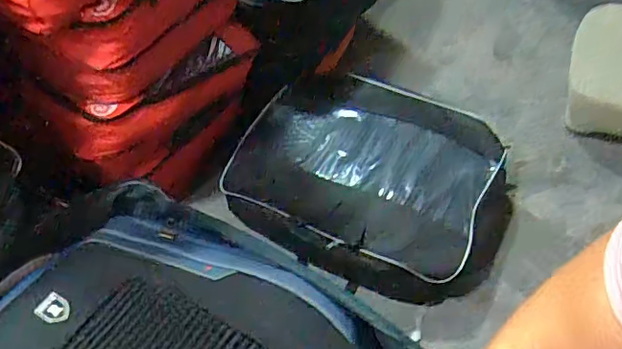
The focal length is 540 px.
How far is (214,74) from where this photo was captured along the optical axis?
4.196 ft

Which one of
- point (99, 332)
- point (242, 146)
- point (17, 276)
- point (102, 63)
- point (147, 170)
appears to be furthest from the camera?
point (242, 146)

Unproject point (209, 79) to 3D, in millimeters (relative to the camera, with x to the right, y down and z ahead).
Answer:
(-235, -221, 1255)

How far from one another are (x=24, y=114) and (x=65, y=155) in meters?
0.13

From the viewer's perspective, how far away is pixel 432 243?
1303 mm

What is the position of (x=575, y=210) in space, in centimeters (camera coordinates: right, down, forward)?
(75.7, 10.3, 155.2)

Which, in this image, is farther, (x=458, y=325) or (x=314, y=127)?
(x=314, y=127)

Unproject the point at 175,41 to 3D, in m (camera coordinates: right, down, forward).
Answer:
(-0.282, -0.276, 1.125)

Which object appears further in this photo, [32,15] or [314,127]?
[314,127]

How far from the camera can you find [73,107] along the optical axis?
3.600 ft

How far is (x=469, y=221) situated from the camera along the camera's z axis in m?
1.35

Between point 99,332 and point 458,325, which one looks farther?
point 458,325

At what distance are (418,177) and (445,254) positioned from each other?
0.21 metres

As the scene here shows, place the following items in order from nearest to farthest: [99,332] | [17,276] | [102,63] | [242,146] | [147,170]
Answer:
[99,332], [17,276], [102,63], [147,170], [242,146]

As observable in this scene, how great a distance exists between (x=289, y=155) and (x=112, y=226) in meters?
0.58

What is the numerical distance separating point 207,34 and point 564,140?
1193mm

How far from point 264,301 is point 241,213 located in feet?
1.81

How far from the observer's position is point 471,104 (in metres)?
1.77

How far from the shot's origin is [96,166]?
3.966ft

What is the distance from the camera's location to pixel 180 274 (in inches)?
35.98

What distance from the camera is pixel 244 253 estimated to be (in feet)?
3.09

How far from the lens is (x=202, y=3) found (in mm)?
1143

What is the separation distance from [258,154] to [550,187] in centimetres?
88.4
